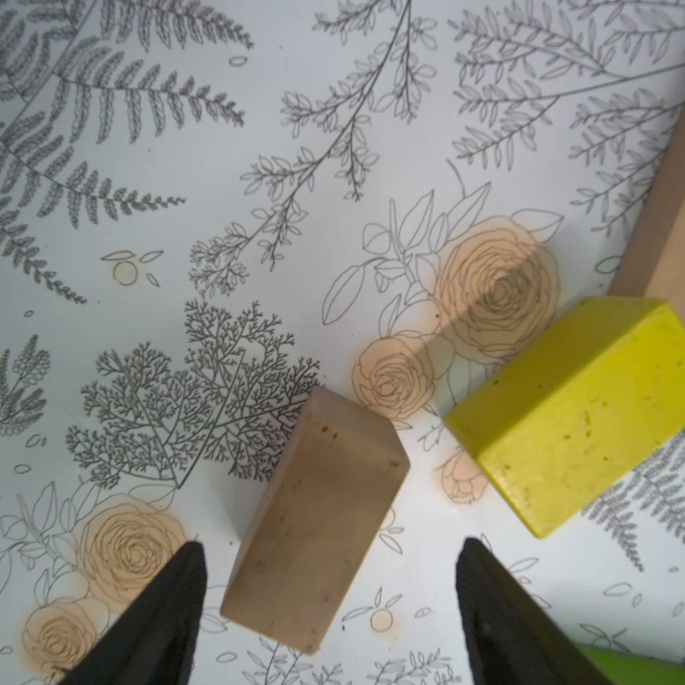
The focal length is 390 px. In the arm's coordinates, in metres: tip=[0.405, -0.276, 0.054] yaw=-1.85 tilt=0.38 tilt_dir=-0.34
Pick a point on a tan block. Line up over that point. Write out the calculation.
Tan block: at (315, 520)
Spot straight below the gripper: (325, 538)
Error right in the image ≈ -0.002 m
Error up in the image ≈ 0.005 m
Image right, in the arm's axes = (cos(yaw), sin(yaw)) = (cos(-1.85), sin(-1.85)) = (-0.276, -0.961)
Image up, in the arm's axes = (-sin(yaw), cos(yaw)) = (0.961, -0.276)
Move = error right × image right + error up × image up = -0.002 × (-0.276, -0.961) + 0.005 × (0.961, -0.276) = (0.005, 0.001) m
Target = tip + move = (0.405, -0.276) + (0.005, 0.001) = (0.410, -0.275) m
Length of the move = √(0.005² + 0.001²) = 0.005 m
Lined up before moving (within 0.02 m)? 0.005 < 0.02, so yes
